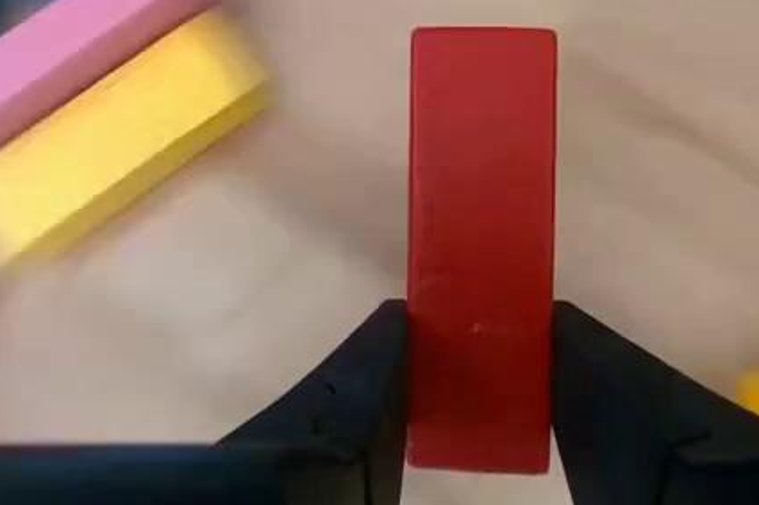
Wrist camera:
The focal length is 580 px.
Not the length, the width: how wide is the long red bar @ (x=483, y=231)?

23mm

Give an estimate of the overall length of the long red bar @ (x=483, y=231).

70mm

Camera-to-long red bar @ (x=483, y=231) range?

91mm

